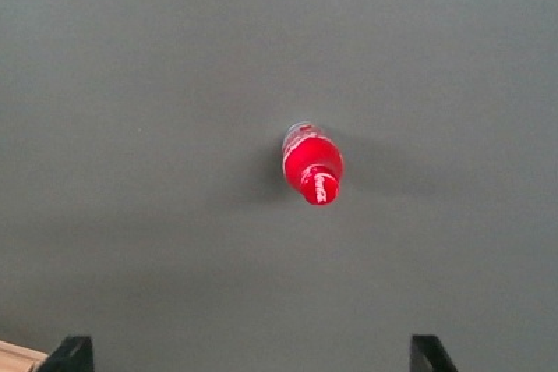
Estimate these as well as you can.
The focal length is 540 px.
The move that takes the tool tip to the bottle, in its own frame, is 3.3 centimeters right, 2.1 centimeters up and 26.5 centimeters forward.
